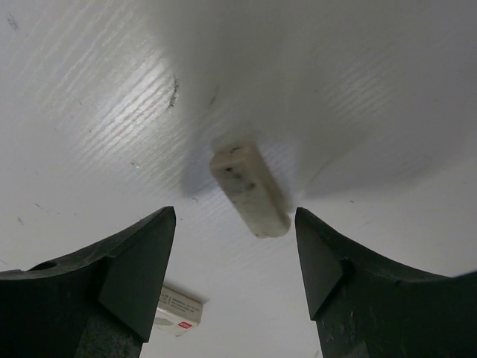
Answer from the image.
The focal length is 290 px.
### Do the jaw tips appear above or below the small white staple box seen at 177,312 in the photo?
Above

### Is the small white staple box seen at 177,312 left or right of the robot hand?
Left

